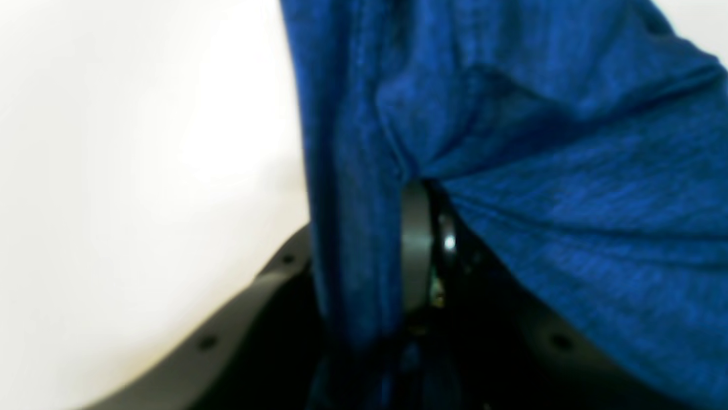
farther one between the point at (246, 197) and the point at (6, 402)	The point at (6, 402)
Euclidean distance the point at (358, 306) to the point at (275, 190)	4.9 cm
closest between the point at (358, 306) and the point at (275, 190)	The point at (358, 306)
